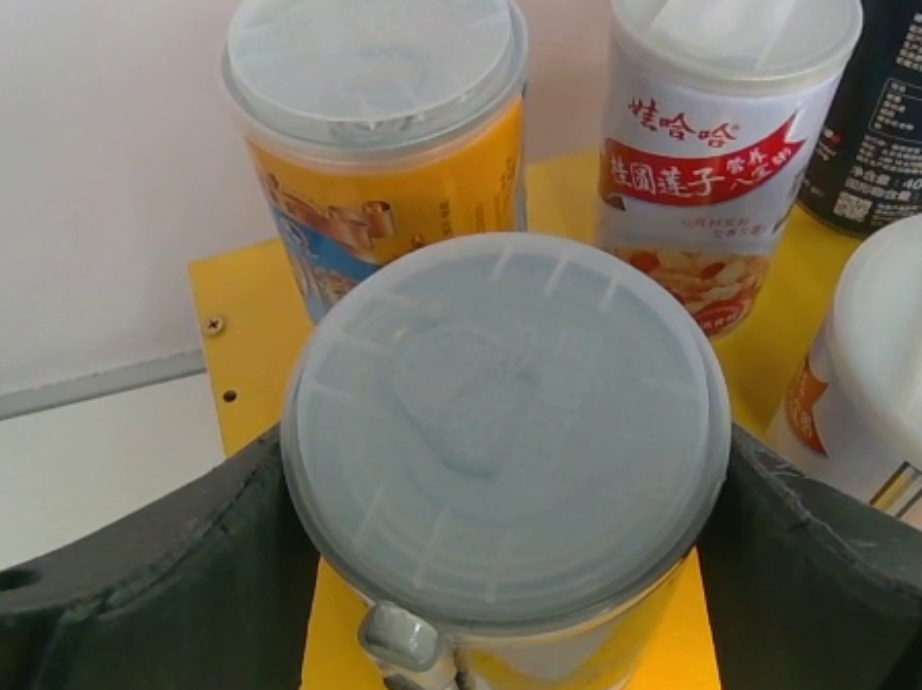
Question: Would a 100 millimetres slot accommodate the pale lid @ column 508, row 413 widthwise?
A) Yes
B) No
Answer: A

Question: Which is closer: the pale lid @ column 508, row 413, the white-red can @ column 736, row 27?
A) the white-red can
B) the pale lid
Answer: B

